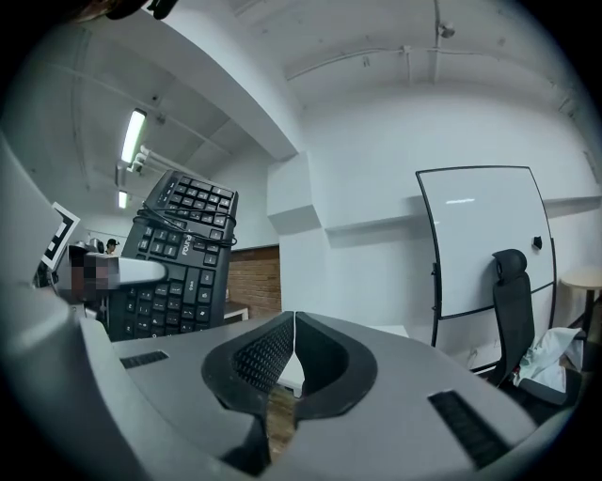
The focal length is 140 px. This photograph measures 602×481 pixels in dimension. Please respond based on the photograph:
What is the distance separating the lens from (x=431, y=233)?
2.751ft

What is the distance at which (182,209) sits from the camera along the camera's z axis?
0.617 ft

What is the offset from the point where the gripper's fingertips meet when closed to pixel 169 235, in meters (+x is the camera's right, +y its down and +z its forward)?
(-0.184, -0.060, 0.059)

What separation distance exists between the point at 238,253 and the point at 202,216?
5.361ft

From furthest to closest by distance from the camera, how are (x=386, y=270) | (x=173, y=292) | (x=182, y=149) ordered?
1. (x=182, y=149)
2. (x=386, y=270)
3. (x=173, y=292)

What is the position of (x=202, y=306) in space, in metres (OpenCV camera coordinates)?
(-0.136, 0.094, 0.166)

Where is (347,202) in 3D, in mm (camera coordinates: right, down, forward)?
(365, -288, 1033)

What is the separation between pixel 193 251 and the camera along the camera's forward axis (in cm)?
18.1

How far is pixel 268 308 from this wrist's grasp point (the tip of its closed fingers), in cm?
149.0

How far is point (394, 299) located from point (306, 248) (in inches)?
30.75

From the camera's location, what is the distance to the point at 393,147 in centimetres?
92.7

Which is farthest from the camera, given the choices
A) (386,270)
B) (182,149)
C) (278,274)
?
(182,149)

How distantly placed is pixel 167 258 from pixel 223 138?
7.939 feet

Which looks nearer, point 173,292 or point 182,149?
point 173,292

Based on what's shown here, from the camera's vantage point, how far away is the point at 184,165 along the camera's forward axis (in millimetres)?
2020

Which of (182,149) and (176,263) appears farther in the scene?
(182,149)

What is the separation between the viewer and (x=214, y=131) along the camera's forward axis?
5.138 ft

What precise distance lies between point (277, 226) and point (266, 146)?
67.5cm

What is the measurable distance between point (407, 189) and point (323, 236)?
2.364 feet

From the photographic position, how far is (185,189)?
199 mm

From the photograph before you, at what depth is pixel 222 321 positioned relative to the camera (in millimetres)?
182

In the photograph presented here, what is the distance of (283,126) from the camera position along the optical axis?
2.996 feet

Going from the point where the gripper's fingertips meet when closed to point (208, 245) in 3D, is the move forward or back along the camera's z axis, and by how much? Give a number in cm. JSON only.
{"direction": "forward", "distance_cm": 9.1}

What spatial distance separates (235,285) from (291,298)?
93.4 cm

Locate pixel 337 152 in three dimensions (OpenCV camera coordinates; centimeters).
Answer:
(34.0, -79.5, 114.5)

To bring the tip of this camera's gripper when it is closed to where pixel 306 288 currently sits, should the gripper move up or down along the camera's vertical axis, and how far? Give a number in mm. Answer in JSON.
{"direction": "down", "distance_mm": 319}

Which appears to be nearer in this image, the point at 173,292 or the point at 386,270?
the point at 173,292
